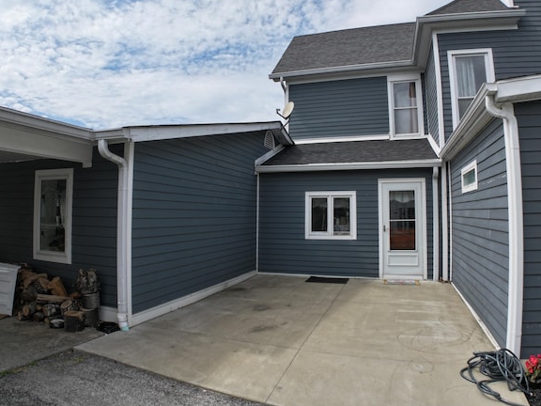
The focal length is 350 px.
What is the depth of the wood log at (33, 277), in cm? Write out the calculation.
Endpoints: (19, 277), (47, 277)
Real span ~ 39.7 cm
Span in the image = 47 - 19 = 28 px
Distance from the camera = focal length * real span / span in the image = 350 * 39.7 / 28 = 496.3 cm
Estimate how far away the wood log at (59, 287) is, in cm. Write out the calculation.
Endpoints: (55, 276), (64, 296)
Real span ~ 30.8 cm
Span in the image = sqrt((64 - 55)**2 + (296 - 276)**2) = 22 px
Distance from the camera = focal length * real span / span in the image = 350 * 30.8 / 22 = 490.0 cm
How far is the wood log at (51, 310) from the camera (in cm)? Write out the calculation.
Endpoints: (42, 310), (60, 310)
Real span ~ 23.7 cm
Span in the image = 60 - 42 = 18 px
Distance from the camera = focal length * real span / span in the image = 350 * 23.7 / 18 = 460.8 cm
